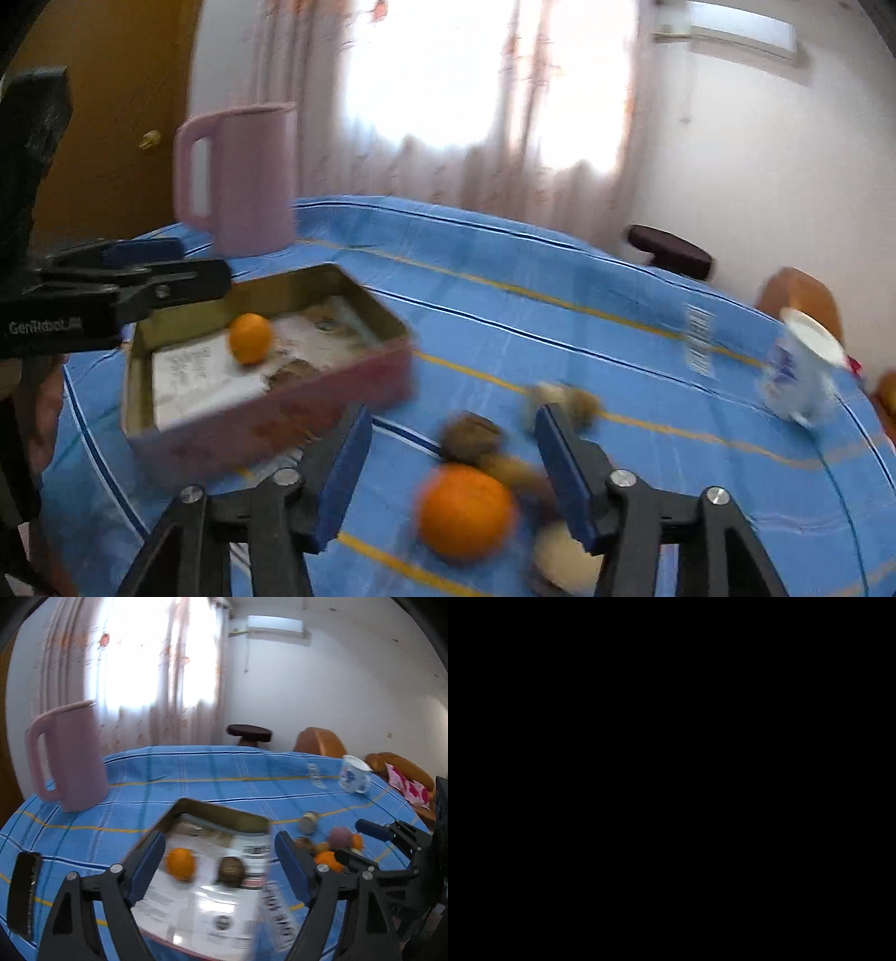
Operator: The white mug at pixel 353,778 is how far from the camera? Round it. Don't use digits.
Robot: Forty centimetres
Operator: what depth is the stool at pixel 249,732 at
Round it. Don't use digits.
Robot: One hundred ninety-nine centimetres
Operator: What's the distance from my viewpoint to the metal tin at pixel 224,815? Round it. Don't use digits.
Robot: Twenty-six centimetres
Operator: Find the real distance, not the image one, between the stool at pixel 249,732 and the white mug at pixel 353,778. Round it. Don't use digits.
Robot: One hundred seventy-two centimetres
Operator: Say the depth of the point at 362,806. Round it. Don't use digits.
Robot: Thirty-six centimetres
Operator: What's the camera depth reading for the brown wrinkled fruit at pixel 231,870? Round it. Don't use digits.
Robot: Eighteen centimetres
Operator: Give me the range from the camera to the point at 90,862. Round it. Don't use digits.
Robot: Seventeen centimetres
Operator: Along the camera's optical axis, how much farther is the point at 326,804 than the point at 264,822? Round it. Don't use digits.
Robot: Twelve centimetres
